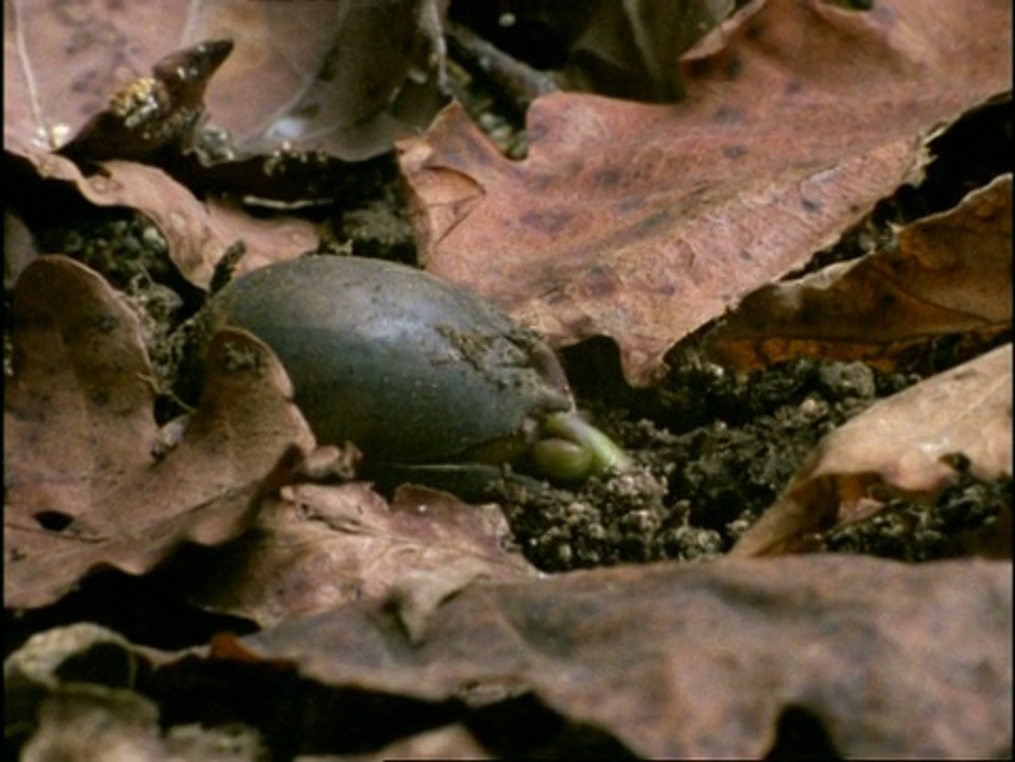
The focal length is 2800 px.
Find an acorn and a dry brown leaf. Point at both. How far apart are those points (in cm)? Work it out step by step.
Acorn: at (415, 371), depth ≈ 19.7 cm
Dry brown leaf: at (354, 551), depth ≈ 18.3 cm
Difference across the image ≈ 1.2 cm
Depth difference = 19.7 - 18.3 = 1.4 cm
Total distance = √(difference across the image² + depth difference²) = √(1.2² + 1.4²) = 1.8 cm
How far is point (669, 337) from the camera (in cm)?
20.9
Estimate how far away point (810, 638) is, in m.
0.157
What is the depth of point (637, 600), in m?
0.164
